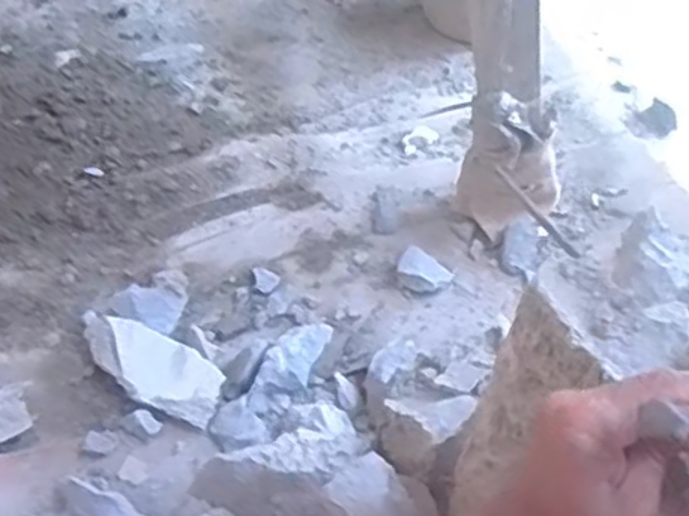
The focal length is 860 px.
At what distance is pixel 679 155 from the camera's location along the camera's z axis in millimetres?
1350

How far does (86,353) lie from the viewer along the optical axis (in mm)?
1078

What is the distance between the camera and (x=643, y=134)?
1.374 metres

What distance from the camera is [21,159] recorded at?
4.282 feet

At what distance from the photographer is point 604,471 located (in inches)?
16.68

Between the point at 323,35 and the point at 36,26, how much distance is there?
1.580 feet

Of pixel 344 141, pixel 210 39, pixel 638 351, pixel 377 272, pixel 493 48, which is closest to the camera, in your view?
pixel 638 351

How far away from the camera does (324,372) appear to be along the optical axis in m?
1.034

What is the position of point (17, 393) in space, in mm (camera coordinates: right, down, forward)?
(-373, 155, 990)

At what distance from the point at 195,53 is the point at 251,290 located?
52.9cm

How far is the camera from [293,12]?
1534 millimetres

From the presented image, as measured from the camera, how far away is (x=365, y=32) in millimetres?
1524

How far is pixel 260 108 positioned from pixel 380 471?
0.745 m

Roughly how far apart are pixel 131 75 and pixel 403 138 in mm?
461

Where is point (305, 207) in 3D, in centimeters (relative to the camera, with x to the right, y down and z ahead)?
(-5.5, -7.1, 120.9)

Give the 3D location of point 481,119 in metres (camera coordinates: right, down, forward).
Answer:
(0.174, -0.176, 1.084)

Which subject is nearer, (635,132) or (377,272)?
(377,272)

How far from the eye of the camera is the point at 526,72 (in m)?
1.048

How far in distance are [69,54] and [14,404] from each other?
2.249 feet

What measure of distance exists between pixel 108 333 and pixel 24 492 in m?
0.210

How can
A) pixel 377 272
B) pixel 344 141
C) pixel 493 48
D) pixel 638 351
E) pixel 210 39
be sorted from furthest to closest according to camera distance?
1. pixel 210 39
2. pixel 344 141
3. pixel 377 272
4. pixel 493 48
5. pixel 638 351

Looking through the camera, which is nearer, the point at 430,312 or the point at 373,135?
the point at 430,312

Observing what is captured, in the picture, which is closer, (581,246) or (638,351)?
(638,351)
